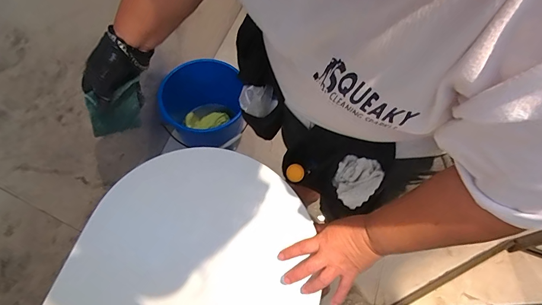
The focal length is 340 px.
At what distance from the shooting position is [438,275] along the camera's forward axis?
3.574 feet

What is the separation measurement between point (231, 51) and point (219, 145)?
607 mm

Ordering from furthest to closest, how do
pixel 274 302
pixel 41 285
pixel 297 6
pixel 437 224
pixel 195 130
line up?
1. pixel 195 130
2. pixel 41 285
3. pixel 274 302
4. pixel 437 224
5. pixel 297 6

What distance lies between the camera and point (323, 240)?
0.467 meters

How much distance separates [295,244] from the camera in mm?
489

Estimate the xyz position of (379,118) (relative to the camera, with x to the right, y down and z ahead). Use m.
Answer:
(0.098, -0.030, 0.306)

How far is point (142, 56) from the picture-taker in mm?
470

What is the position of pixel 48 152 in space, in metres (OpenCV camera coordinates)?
(-0.451, 0.001, 0.687)

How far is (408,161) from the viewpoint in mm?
528

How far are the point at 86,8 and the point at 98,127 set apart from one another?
297 millimetres

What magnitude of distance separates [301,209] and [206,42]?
114.3 cm

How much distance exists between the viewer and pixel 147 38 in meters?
0.452

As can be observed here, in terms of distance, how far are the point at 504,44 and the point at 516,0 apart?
27 mm

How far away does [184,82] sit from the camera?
1.066 m

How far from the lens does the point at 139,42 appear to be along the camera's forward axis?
17.70 inches

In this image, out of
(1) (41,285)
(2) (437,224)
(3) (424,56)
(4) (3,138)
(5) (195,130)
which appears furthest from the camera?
(5) (195,130)

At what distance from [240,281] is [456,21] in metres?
0.422

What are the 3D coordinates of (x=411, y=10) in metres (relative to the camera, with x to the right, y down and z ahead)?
(0.091, -0.092, 0.220)

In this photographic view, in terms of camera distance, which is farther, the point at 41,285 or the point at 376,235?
the point at 41,285

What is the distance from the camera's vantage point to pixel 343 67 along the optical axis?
0.286 metres

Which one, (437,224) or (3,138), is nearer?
(437,224)

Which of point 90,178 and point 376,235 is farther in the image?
point 90,178

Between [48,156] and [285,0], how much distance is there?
2.072ft
